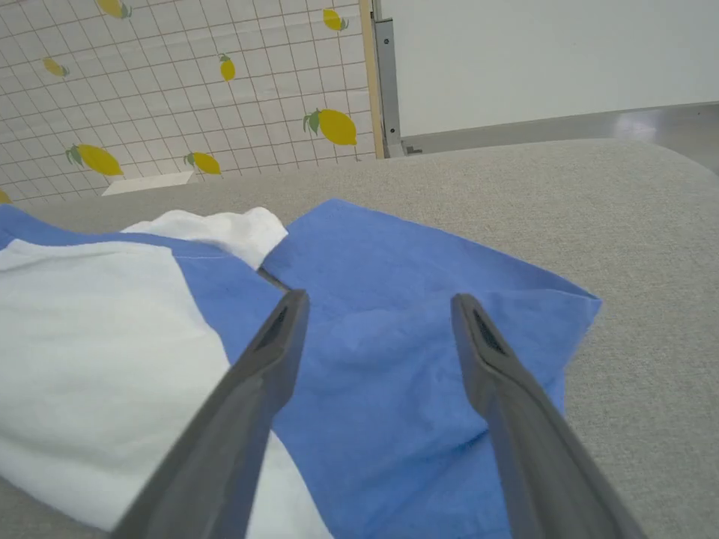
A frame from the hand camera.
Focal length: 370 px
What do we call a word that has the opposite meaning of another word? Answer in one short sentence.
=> It is called an antonym.
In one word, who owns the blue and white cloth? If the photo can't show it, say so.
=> Unknown
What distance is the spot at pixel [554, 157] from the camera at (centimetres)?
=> 36
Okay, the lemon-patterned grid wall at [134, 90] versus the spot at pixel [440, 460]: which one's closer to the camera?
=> spot at pixel [440, 460]
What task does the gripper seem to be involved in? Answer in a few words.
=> Handling or folding cloth
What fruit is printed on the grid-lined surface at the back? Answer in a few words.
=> Yellow lemons
